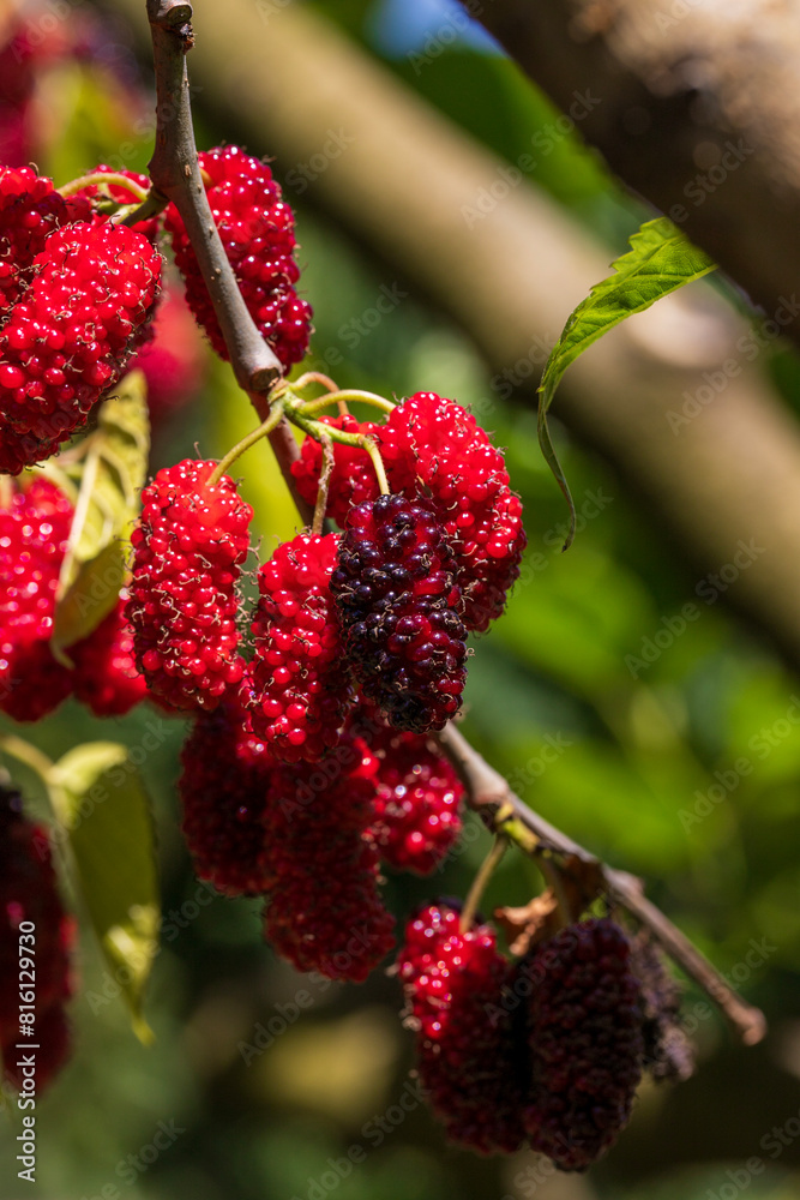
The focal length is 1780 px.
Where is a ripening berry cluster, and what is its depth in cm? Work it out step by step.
Pixel: (328, 672)
Endpoints: (280, 951), (395, 408)
Apparent span = sqrt((395 - 280)**2 + (951 - 408)**2) = 555 px
Physical span ~ 5.1 cm
Distance = focal length * physical span / apparent span = 1780 * 5.1 / 555 = 16.4 cm
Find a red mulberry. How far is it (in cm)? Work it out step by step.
Pixel: (582, 1043)
Endpoints: (575, 1170), (589, 921)
Apparent span = sqrt((589 - 575)**2 + (1170 - 921)**2) = 249 px
Physical span ~ 2.6 cm
Distance = focal length * physical span / apparent span = 1780 * 2.6 / 249 = 18.6 cm
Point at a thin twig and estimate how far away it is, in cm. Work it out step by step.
Pixel: (613, 881)
Endpoints: (440, 737), (764, 1027)
Apparent span = sqrt((764 - 440)**2 + (1027 - 737)**2) = 435 px
Physical span ~ 4.9 cm
Distance = focal length * physical span / apparent span = 1780 * 4.9 / 435 = 20.1 cm
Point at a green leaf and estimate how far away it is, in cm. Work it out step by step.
Pixel: (615, 304)
Endpoints: (539, 443), (673, 225)
Apparent span = sqrt((673 - 539)**2 + (443 - 225)**2) = 256 px
Physical span ~ 2.3 cm
Distance = focal length * physical span / apparent span = 1780 * 2.3 / 256 = 16.0 cm
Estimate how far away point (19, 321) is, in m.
0.15
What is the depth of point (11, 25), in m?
0.30
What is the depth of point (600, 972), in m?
0.19
